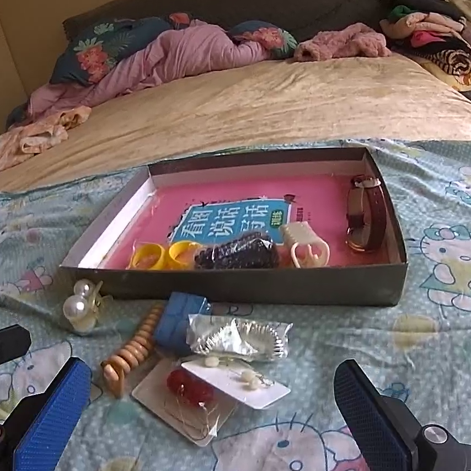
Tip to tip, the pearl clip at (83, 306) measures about 1.9 inches.
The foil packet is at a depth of 8.7 inches.
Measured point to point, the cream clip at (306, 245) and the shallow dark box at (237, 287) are 2.4 inches apart.
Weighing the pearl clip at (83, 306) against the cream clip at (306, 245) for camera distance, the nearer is the cream clip.
